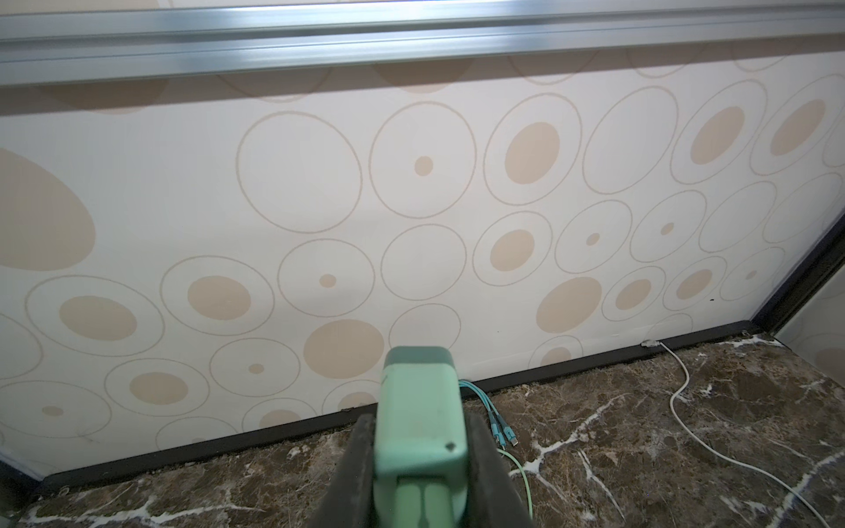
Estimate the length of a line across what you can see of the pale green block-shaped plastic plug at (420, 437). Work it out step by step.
Real size ≈ 2.4 cm
Edge pixels: (375, 437), (466, 437)
Size in the image = 466 − 375 = 91 px
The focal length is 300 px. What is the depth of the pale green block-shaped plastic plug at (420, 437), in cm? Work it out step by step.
Depth = focal length × real size / size in the image = 300 × 2.4 / 91 = 7.9 cm
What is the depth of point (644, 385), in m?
0.448
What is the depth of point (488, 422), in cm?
41.5
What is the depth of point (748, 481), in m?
0.351
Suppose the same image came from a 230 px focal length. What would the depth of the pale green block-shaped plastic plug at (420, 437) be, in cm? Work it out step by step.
Depth = focal length × real size / size in the image = 230 × 2.4 / 91 = 6.1 cm
